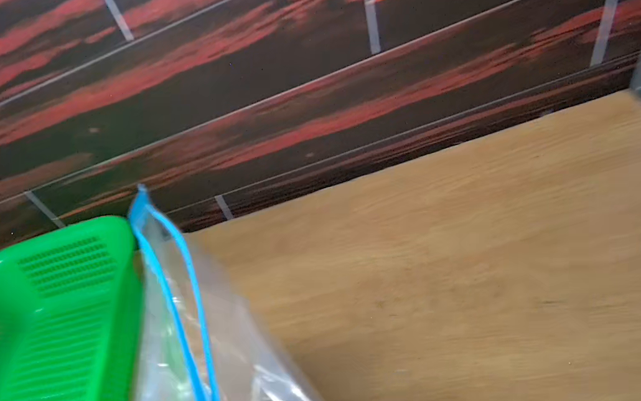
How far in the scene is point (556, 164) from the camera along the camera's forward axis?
0.52m

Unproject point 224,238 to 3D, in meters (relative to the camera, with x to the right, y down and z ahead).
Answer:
(-0.128, 0.048, 0.543)

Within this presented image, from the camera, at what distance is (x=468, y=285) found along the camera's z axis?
0.44 metres

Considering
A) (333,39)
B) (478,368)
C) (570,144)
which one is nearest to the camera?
(478,368)

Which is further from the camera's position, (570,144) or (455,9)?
(570,144)

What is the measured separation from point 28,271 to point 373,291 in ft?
1.48

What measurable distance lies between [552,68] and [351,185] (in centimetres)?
23.6

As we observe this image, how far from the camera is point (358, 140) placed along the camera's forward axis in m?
0.53

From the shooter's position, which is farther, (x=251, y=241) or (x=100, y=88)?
(x=251, y=241)

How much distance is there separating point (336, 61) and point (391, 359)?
280 millimetres

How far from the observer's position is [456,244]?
0.47 meters

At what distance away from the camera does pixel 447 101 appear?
52.4 cm

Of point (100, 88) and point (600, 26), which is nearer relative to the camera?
point (100, 88)

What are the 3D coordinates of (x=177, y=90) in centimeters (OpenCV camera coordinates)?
(-15.6, -11.2, 43.4)

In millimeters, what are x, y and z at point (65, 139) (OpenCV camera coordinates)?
(-298, -68, 437)

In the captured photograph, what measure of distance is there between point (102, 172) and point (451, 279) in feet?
1.34

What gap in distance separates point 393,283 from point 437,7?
25.6 centimetres

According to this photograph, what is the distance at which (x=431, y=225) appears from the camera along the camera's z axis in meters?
0.49

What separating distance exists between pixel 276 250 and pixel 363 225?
4.16 inches

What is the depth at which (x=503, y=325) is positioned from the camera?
0.41 m

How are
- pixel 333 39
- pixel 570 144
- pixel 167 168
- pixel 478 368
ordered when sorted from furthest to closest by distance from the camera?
pixel 570 144, pixel 167 168, pixel 333 39, pixel 478 368

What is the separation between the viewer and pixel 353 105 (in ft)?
1.64

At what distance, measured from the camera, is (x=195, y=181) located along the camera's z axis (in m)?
0.52
